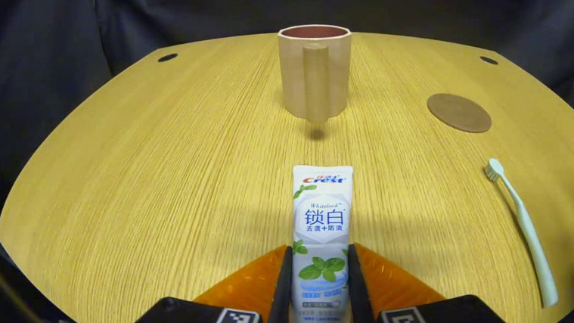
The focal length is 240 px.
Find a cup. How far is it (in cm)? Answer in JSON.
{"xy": [315, 104], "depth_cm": 21.1}
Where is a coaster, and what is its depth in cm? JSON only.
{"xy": [454, 108], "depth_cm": 27.5}
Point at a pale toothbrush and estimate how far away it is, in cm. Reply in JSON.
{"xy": [494, 171], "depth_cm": 18.3}
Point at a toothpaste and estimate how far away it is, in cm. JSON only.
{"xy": [322, 182], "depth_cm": 14.1}
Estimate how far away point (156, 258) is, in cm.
13.3
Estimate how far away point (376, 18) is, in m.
0.53
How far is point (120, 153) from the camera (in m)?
0.21
